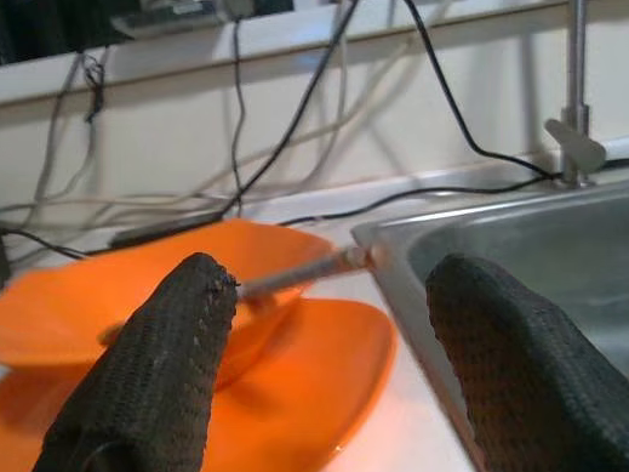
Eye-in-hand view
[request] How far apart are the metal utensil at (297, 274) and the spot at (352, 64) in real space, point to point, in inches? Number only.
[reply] 17.9
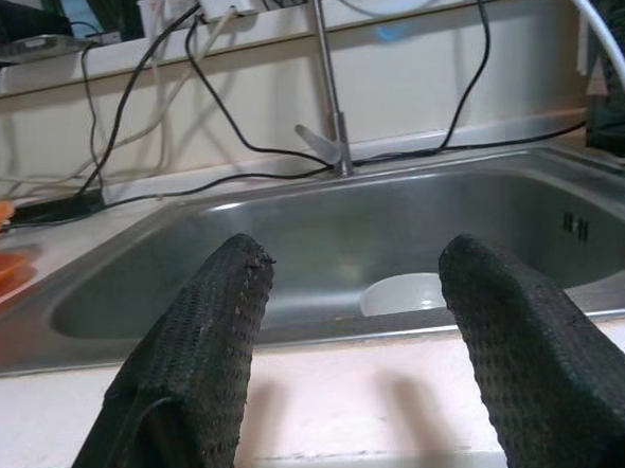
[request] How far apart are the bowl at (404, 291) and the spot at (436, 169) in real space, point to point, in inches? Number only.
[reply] 6.7
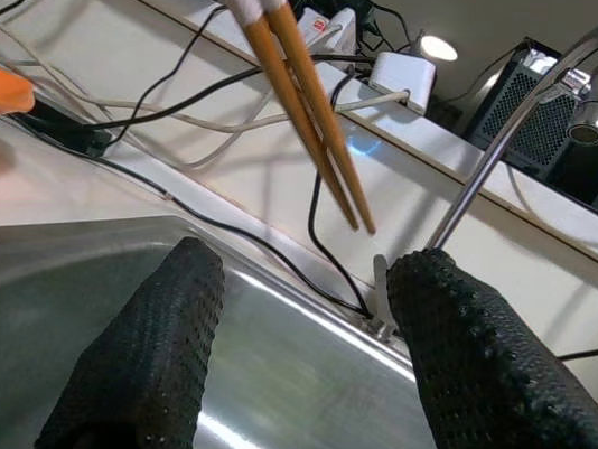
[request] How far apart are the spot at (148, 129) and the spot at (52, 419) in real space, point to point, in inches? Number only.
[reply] 22.8
